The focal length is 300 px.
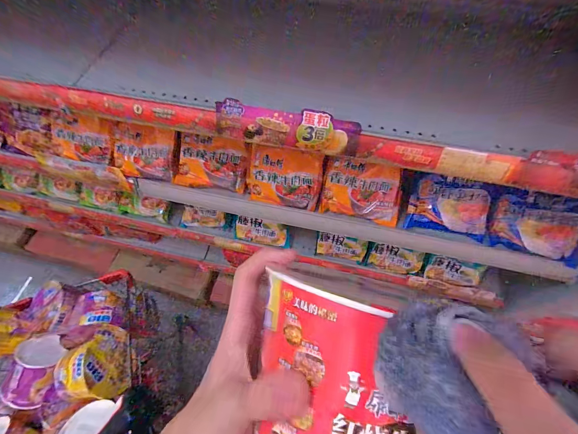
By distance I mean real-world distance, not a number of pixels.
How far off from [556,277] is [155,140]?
87.7 centimetres

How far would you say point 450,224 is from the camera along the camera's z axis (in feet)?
1.908

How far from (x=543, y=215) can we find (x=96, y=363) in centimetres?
95.1

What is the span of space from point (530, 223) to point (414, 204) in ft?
0.680

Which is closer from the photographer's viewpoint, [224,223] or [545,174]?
[545,174]

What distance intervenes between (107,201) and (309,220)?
58.7 centimetres

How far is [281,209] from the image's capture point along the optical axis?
0.788 m

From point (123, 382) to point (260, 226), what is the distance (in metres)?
0.489

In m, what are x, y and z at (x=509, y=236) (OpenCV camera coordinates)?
(0.419, 0.037, 0.570)

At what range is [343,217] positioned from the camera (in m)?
0.768

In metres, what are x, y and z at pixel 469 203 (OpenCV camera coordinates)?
(0.341, -0.026, 0.567)

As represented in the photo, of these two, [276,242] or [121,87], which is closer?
[121,87]

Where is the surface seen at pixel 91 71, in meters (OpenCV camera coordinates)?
(-0.332, -0.245, 0.504)

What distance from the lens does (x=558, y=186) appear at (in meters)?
0.373

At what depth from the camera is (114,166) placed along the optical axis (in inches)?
25.45

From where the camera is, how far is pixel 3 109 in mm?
622

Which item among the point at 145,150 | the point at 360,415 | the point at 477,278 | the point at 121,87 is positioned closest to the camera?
the point at 360,415

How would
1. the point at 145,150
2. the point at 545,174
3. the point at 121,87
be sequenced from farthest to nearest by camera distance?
the point at 145,150 → the point at 121,87 → the point at 545,174

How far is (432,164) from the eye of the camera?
39.2cm

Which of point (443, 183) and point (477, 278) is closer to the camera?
point (443, 183)

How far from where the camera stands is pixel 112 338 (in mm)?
711

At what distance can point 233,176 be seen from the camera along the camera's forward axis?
24.61 inches

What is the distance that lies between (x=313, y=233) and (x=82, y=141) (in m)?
0.567
